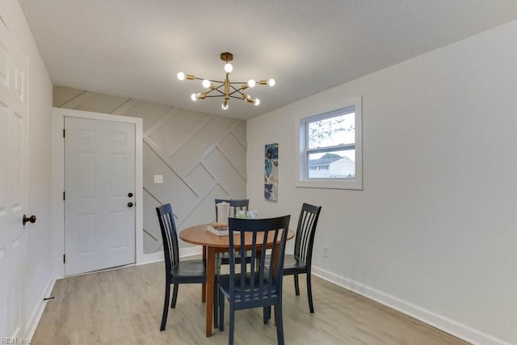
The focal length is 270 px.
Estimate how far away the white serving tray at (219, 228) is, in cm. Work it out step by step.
Edges: (206, 227), (228, 231)
Real size ≈ 19.3 cm
Size in the image = √((228 - 206)² + (231 - 227)²) = 22 px
Distance = focal length · real size / size in the image = 270 · 19.3 / 22 = 236.9 cm
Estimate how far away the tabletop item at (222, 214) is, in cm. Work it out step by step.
Edges: (222, 201), (222, 224)
Real size ≈ 21.2 cm
Size in the image = 224 - 201 = 23 px
Distance = focal length · real size / size in the image = 270 · 21.2 / 23 = 248.9 cm
